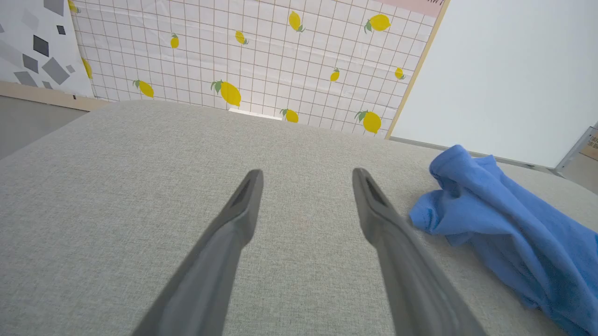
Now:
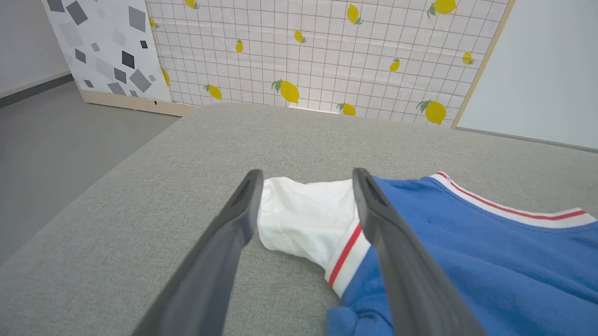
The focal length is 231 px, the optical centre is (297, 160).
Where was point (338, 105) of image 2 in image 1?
[281, 111]
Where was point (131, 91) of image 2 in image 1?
[43, 82]
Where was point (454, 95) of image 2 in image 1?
[388, 107]
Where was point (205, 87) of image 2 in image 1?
[135, 82]
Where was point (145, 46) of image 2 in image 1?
[62, 32]
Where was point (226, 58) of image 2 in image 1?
[160, 52]
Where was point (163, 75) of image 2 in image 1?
[84, 67]
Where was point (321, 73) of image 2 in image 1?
[263, 77]
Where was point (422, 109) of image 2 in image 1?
[360, 119]
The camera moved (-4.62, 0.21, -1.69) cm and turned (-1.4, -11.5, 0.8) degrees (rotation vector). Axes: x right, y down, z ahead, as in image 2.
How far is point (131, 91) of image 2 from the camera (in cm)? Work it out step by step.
Match in image 1: (43, 82)
Lens distortion: too large to triangulate
Depth by eye ≈ 103.4 cm
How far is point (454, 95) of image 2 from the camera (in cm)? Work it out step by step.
Match in image 1: (388, 107)
Lens distortion: small
With the camera's turn undone = (388, 107) rotated by (1.4, 11.5, -0.8) degrees = (447, 93)
Shift in x = 447 - 454 = -7 px, too small to triangulate
Depth by eye ≈ 79.3 cm
